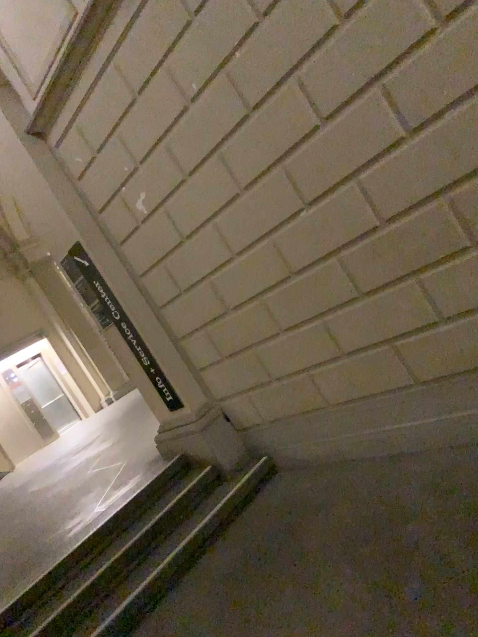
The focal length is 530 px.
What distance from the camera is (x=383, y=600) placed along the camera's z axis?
202 cm

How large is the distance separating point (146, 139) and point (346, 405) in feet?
6.72

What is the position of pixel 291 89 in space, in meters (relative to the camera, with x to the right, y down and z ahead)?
(0.26, -1.06, 2.53)

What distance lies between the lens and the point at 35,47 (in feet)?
11.8

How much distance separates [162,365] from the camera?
159 inches

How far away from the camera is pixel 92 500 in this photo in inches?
179

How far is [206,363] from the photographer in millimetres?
3887

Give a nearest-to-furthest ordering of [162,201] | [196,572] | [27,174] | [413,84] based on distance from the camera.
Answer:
[413,84] < [196,572] < [162,201] < [27,174]

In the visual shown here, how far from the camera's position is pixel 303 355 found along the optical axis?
325 cm

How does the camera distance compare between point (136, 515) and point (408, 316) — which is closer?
point (408, 316)

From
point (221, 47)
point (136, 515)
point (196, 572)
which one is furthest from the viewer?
point (136, 515)

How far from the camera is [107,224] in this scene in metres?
3.94

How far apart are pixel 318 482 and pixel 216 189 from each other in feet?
6.25

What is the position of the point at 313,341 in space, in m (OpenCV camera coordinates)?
(0.45, 0.17, 3.15)

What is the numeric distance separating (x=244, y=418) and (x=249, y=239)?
4.72ft

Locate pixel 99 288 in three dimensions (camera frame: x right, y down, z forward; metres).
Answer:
(-1.06, -0.18, 4.08)

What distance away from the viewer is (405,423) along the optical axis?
297 cm

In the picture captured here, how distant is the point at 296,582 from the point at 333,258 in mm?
1590

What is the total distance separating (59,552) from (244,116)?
342 cm

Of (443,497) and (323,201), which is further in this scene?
(323,201)

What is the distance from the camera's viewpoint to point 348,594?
2.16m

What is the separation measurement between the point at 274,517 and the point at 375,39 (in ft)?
8.55

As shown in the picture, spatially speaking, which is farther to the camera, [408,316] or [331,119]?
[408,316]
